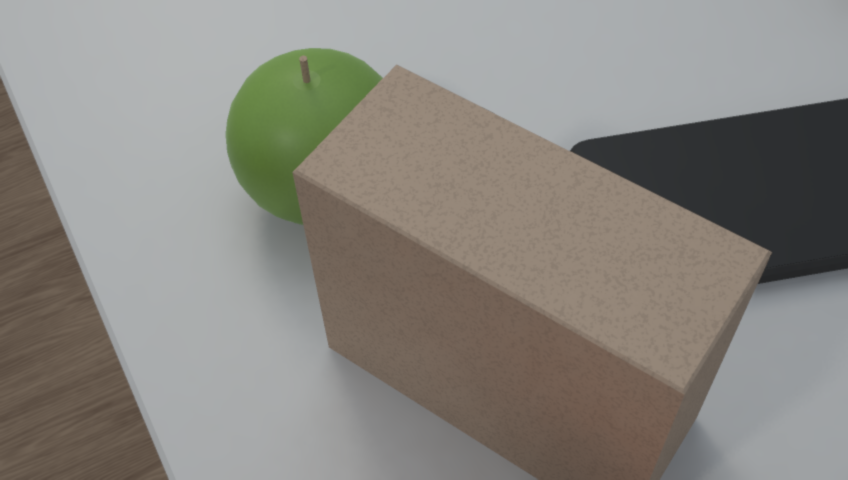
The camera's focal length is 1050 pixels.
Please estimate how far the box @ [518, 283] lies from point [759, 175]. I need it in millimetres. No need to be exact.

~164 mm

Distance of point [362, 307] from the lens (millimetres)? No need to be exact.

~308 mm

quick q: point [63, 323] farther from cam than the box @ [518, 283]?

Yep

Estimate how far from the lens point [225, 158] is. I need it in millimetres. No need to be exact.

~398 mm

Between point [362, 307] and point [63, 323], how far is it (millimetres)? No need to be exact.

~1245 mm

